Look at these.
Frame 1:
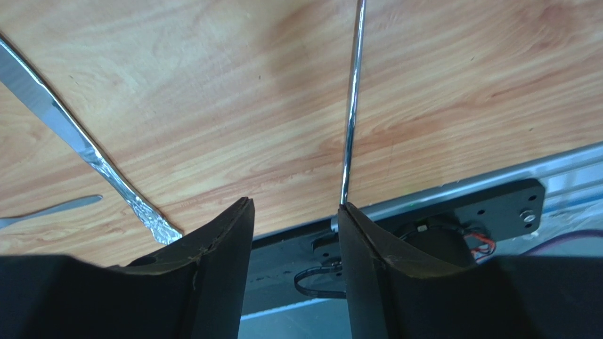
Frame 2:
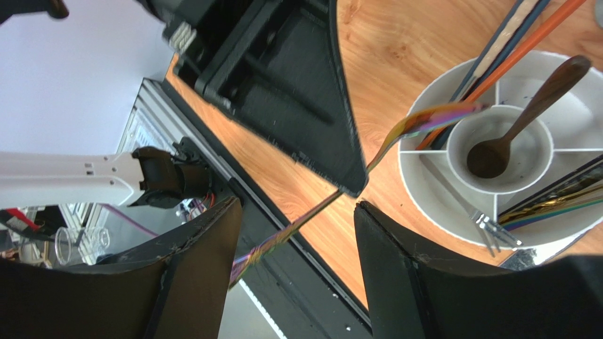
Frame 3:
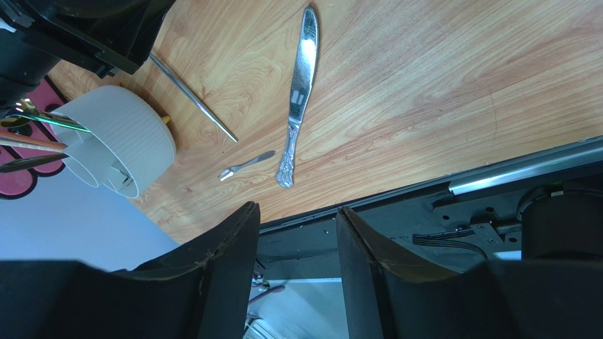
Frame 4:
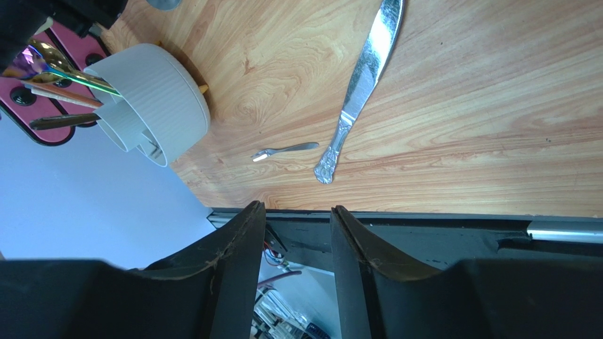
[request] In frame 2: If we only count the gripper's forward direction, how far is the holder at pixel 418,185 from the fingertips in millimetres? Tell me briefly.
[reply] 81 millimetres along the approach axis.
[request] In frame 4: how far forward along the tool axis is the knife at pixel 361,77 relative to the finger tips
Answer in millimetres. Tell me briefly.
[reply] 116 millimetres ahead.
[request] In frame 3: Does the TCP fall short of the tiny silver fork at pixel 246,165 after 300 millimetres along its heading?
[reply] no
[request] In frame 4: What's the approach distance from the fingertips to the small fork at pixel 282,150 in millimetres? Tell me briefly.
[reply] Around 175 millimetres forward.
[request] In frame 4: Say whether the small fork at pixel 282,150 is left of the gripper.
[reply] yes
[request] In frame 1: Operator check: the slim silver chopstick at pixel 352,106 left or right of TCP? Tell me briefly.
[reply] Easy: right.
